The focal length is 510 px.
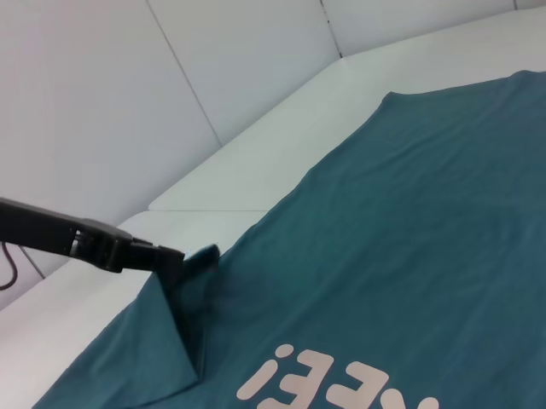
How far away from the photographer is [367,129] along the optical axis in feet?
2.276

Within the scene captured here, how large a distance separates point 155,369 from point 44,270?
452 mm

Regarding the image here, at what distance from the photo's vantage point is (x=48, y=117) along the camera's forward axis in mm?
778

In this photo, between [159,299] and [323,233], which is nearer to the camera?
[159,299]

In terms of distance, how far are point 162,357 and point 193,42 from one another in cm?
66.5

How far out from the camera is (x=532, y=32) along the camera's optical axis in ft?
2.441

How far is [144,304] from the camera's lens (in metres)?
0.448

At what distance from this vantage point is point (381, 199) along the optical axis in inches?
20.01

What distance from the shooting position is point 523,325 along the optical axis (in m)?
0.301

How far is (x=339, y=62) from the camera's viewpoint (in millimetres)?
1142

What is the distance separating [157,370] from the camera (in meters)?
0.416

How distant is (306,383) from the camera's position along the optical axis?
33.6 centimetres

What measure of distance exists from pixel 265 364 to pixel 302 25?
884mm

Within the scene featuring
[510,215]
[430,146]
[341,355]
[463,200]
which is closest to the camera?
[341,355]

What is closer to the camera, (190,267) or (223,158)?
(190,267)

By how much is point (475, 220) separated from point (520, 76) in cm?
28.7

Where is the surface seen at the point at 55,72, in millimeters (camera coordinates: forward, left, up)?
(780, 332, 201)

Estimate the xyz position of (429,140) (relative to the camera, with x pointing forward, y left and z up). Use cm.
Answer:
(57.7, -16.8, 7.4)

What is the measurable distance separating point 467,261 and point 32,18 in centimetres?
69.3

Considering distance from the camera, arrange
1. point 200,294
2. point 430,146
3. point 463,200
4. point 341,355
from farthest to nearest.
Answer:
point 430,146, point 200,294, point 463,200, point 341,355

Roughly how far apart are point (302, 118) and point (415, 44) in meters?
0.274

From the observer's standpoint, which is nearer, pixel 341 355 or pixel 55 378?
pixel 341 355

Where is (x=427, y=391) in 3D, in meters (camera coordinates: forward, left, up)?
(0.289, -0.083, -0.103)
